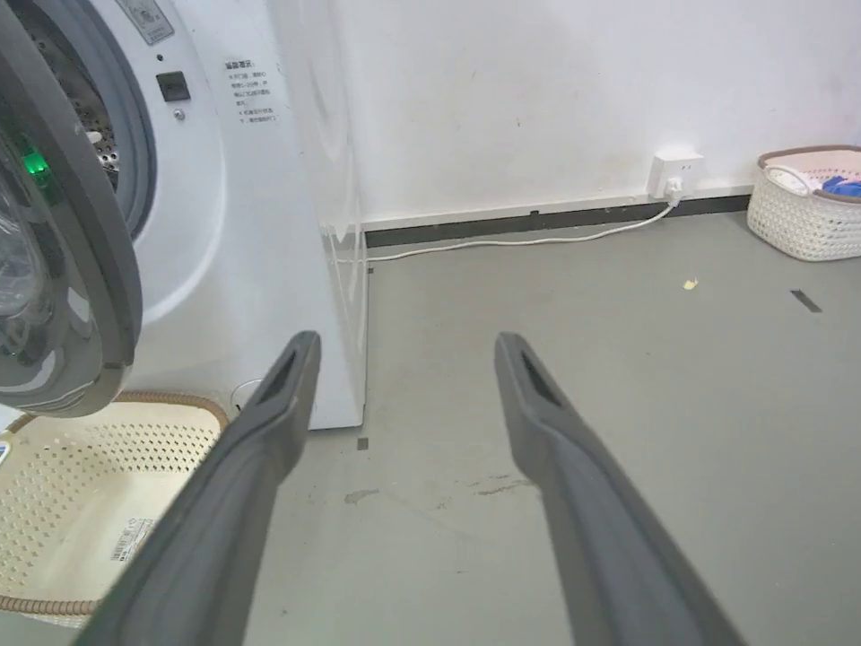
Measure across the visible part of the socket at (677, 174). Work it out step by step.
Actual size ~ 10.6 cm
Edges: (650, 174), (700, 174)
Size in pixels = 700 - 650 = 50 px
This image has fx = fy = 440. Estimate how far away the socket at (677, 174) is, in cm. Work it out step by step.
Depth = focal length * actual size / size in pixels = 440 * 10.6 / 50 = 93.3 cm
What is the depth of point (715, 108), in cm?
88.8
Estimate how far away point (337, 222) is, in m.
0.545
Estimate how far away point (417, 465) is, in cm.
61.7
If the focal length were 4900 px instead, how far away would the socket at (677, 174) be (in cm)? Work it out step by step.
Depth = focal length * actual size / size in pixels = 4900 * 10.6 / 50 = 1038.8 cm
